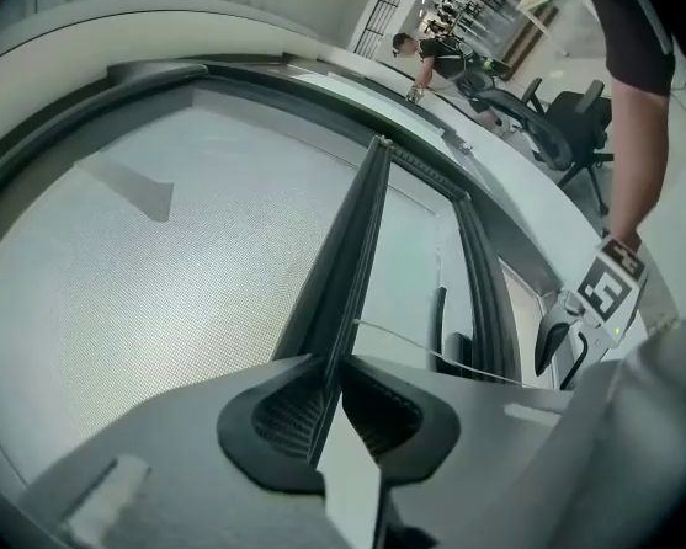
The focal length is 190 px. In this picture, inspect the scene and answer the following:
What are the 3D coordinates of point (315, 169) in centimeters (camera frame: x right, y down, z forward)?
(-4.9, -20.0, 31.7)

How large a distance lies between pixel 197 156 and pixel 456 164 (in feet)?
1.803

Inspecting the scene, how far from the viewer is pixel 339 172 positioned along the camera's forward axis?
0.342m

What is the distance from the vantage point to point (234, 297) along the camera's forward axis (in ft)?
0.534

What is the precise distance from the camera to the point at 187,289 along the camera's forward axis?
14.5 centimetres

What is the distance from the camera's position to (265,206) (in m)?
0.228

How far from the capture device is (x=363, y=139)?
34.0cm

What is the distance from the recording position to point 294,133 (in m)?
0.345

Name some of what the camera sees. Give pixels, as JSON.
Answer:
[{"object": "person", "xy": [424, 54]}, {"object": "bar", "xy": [344, 264]}]

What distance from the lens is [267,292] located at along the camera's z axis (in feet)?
0.590

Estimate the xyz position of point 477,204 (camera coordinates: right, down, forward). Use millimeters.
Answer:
(351, -174, 409)

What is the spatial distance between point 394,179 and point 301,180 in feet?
0.741

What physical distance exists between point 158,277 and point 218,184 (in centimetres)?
15.5

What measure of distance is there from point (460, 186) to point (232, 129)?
537mm

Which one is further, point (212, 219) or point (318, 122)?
point (318, 122)

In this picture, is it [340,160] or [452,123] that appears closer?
[340,160]

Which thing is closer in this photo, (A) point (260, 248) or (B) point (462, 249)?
(A) point (260, 248)

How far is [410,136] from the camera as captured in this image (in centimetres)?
33.9
